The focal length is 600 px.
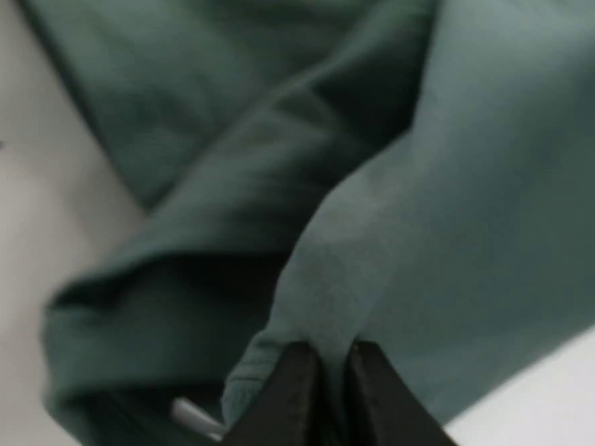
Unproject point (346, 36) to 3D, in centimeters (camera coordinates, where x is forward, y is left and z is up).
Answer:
(22.6, -1.8, 6.9)

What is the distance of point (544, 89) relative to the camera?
8.54 inches

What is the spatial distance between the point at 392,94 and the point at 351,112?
17 millimetres

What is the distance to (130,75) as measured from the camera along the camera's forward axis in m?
0.202

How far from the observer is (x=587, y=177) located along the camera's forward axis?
224 mm

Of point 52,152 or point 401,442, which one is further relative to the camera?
point 52,152

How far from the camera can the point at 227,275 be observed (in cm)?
19.6

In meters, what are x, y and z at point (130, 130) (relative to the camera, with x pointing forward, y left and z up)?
(0.202, 0.055, 0.031)

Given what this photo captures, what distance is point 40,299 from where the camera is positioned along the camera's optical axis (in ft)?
0.663

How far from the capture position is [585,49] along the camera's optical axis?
0.751ft

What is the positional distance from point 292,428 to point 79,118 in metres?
0.160

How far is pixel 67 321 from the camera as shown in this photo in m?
0.181

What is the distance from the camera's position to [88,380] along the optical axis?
17.4 centimetres

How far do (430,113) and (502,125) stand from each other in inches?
1.07

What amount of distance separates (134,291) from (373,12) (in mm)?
132

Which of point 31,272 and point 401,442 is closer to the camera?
point 401,442

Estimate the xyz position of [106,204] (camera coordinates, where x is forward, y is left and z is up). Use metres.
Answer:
(0.212, 0.066, 0.006)

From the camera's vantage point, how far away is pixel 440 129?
196mm

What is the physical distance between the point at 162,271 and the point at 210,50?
81 mm

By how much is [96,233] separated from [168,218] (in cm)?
3.8

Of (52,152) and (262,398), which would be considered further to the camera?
(52,152)
